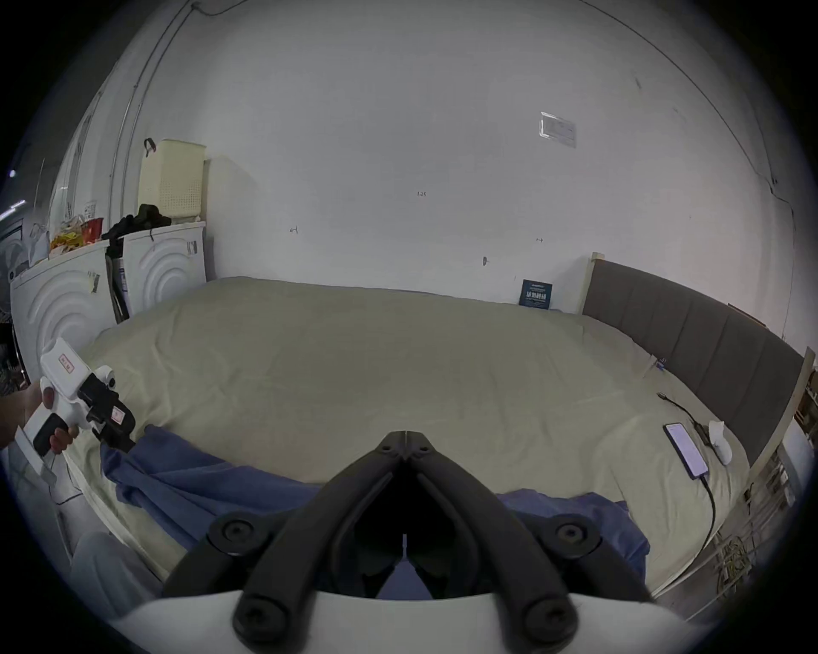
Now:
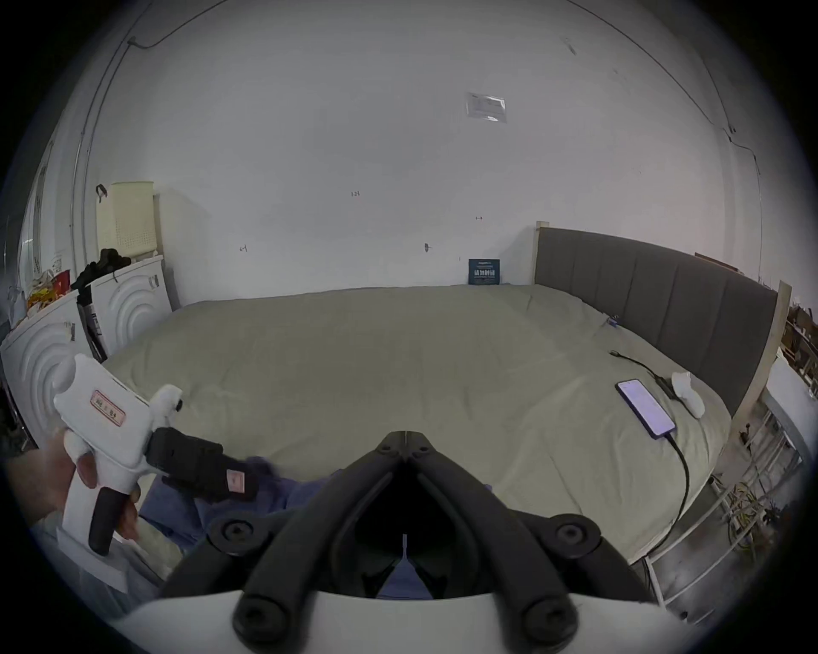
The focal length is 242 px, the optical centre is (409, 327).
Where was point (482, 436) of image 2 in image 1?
[562, 465]
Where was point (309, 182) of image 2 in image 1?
[374, 174]
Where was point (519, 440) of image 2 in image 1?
[593, 471]
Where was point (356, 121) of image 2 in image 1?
[430, 121]
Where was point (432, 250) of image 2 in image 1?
[488, 265]
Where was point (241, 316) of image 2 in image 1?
[286, 299]
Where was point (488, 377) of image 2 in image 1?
[559, 405]
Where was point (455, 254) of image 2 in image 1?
[510, 272]
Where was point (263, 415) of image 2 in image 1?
[325, 419]
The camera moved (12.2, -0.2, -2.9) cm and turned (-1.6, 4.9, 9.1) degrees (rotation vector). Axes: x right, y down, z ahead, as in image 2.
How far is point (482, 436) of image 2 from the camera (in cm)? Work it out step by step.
In image 1: (562, 465)
Lens distortion: too large to triangulate
Depth ≈ 33.0 cm
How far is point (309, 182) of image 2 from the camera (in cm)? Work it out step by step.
In image 1: (374, 174)
Lens distortion: too large to triangulate
Depth ≈ 97.8 cm
